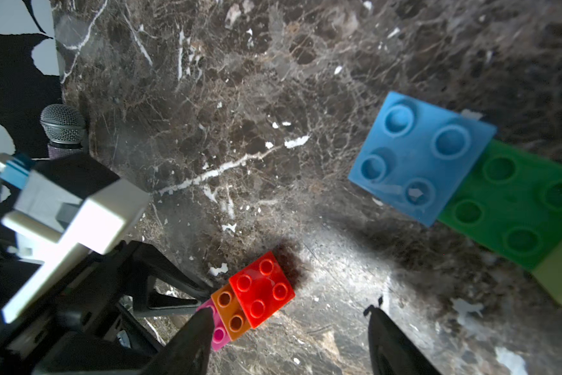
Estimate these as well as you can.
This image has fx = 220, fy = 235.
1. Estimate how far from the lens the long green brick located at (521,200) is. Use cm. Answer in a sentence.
The long green brick located at (521,200) sits 7.1 cm from the camera.
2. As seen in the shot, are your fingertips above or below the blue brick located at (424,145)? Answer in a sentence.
In the shot, the fingertips are below the blue brick located at (424,145).
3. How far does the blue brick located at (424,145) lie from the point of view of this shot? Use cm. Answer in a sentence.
The z-distance from the camera to the blue brick located at (424,145) is 6.9 cm.
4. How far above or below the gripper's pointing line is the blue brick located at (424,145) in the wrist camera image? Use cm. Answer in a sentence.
To bring the jaws onto the blue brick located at (424,145) vertically in the wrist view, the gripper should travel 7.0 cm up.
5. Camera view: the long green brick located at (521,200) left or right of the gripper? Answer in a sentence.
To line up with the long green brick located at (521,200), the gripper must shift right.
